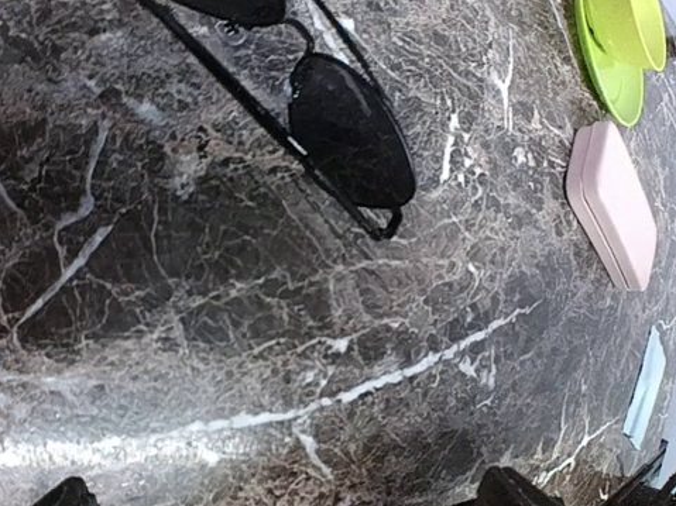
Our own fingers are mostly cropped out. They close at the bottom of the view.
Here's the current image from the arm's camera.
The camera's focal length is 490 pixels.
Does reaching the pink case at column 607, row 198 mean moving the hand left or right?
right
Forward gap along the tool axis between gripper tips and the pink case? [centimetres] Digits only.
21.3
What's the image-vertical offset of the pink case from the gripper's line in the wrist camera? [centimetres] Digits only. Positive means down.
-0.4
